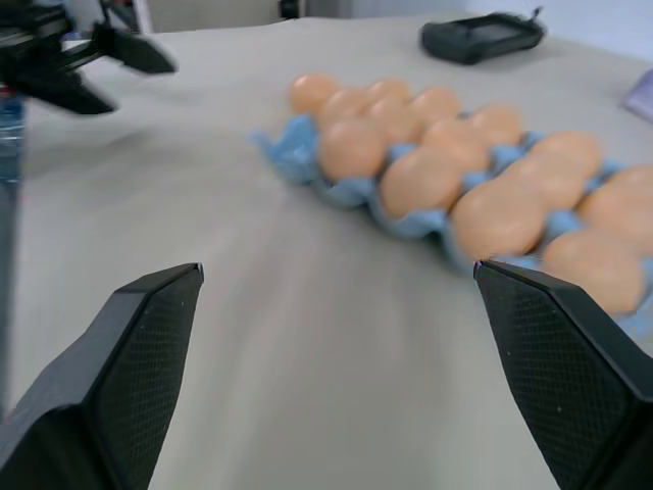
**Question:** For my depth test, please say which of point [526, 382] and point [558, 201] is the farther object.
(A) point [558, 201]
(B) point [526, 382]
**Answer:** A

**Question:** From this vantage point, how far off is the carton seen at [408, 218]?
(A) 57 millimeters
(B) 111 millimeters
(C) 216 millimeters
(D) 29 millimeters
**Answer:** C

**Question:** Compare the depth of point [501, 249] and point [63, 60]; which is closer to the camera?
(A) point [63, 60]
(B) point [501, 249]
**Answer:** B

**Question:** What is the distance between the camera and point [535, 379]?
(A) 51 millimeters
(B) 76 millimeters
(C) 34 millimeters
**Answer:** B

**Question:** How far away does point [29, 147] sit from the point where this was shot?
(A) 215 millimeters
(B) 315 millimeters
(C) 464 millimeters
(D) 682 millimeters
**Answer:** B

